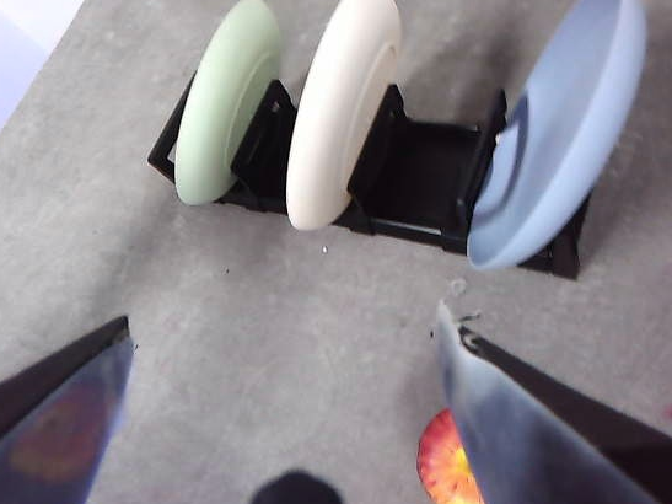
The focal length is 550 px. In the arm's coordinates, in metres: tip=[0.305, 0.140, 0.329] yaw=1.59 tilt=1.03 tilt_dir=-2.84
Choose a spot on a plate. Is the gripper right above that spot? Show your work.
Plate: at (354, 65)
Spot straight below the gripper: (464, 493)
Offset right in the picture ≈ -0.008 m
Offset up in the picture ≈ 0.235 m
Picture right, in the arm's axes = (cos(yaw), sin(yaw)) = (cos(1.59), sin(1.59)) = (-0.019, 1.000)
Picture up, in the arm's axes = (-sin(yaw), cos(yaw)) = (-1.000, -0.019)
Move = offset right × picture right + offset up × picture up = -0.008 × (-0.019, 1.000) + 0.235 × (-1.000, -0.019) = (-0.235, -0.012) m
New position = tip + move = (0.305, 0.140) + (-0.235, -0.012) = (0.070, 0.128) m
Distance to move = √((-0.235)² + (-0.012)²) = 0.235 m
Lined up (within 0.02 m)? 0.235 ≥ 0.02, so no
